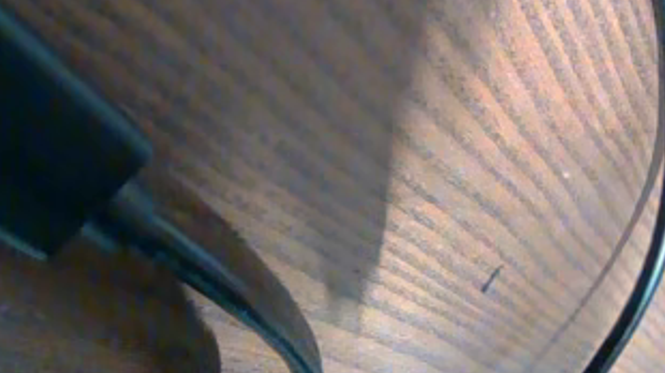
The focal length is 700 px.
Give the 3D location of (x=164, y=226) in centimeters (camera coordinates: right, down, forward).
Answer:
(-1.9, 0.4, 7.6)

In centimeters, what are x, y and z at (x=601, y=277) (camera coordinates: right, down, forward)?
(6.8, 2.3, 18.0)

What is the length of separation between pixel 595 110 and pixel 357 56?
0.211 ft

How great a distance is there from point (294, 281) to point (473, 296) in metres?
0.053

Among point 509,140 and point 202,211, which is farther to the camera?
point 509,140

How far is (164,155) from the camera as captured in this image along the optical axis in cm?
7.2

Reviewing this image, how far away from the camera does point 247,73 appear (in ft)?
0.239

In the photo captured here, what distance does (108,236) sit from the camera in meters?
0.071

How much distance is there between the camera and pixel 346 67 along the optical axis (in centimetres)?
8.2

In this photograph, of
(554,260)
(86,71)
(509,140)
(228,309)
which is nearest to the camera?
(86,71)

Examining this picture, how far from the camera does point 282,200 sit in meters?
0.087

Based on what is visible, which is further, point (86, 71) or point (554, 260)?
point (554, 260)

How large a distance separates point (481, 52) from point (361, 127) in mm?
22

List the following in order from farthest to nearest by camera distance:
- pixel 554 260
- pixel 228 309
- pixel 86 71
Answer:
pixel 554 260, pixel 228 309, pixel 86 71

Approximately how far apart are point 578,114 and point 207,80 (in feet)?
0.257

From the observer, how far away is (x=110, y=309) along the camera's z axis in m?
0.078

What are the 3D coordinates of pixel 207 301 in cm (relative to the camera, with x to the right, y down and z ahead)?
(-1.6, 1.5, 8.8)

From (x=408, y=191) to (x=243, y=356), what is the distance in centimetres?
3.4

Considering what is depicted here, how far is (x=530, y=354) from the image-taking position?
0.580 feet

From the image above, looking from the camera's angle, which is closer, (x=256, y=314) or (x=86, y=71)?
(x=86, y=71)

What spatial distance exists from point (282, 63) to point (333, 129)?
0.014 m

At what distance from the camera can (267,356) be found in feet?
0.338

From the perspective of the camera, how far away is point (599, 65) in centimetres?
12.1
